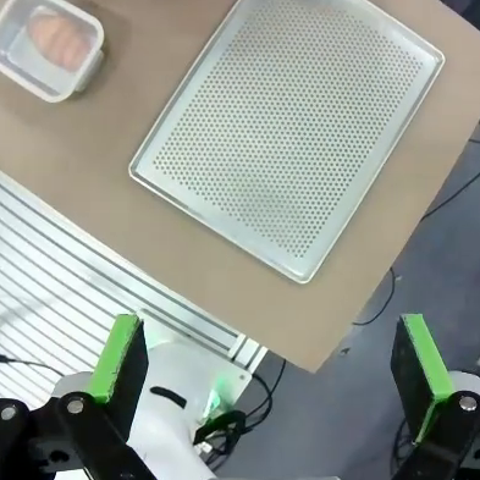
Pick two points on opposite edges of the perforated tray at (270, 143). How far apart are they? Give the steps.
True size: about 30.8 cm
Edge pixels: (199, 57), (378, 171)
Apparent size = sqrt((378 - 199)^2 + (171 - 57)^2) = 212 px
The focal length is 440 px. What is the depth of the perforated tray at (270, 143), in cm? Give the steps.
Depth = focal length * true size / apparent size = 440 * 30.8 / 212 = 63.9 cm
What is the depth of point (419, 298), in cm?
155.9
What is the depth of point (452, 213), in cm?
153.9
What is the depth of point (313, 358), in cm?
64.9
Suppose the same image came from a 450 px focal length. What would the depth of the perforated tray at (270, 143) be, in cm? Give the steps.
Depth = focal length * true size / apparent size = 450 * 30.8 / 212 = 65.4 cm
